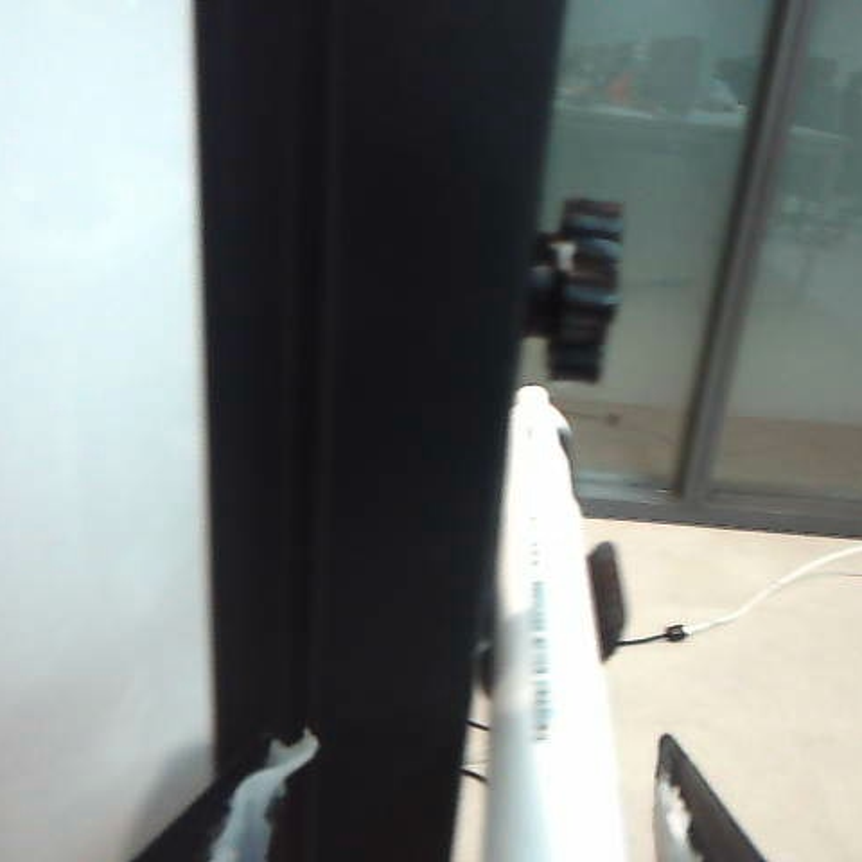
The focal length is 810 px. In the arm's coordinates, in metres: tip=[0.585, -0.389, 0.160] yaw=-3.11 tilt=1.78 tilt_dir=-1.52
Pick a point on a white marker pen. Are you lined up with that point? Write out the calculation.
White marker pen: at (548, 683)
Where the gripper would land if lowered vertically: (471, 746)
Gap right in the image ~ 0.008 m
Gap up in the image ~ 0.004 m
Image right, in the arm's axes = (cos(yaw), sin(yaw)) = (cos(-3.11), sin(-3.11)) = (-1.000, -0.032)
Image up, in the arm's axes = (-sin(yaw), cos(yaw)) = (0.032, -1.000)
Move = gap right * image right + gap up * image up = 0.008 * (-1.000, -0.032) + 0.004 * (0.032, -1.000) = (-0.008, -0.004) m
Target = tip + move = (0.585, -0.389) + (-0.008, -0.004) = (0.577, -0.393) m
Length of the move = sqrt((-0.008)**2 + (-0.004)**2) = 0.009 m
Lined up (within 0.02 m)? 0.009 < 0.02, so yes
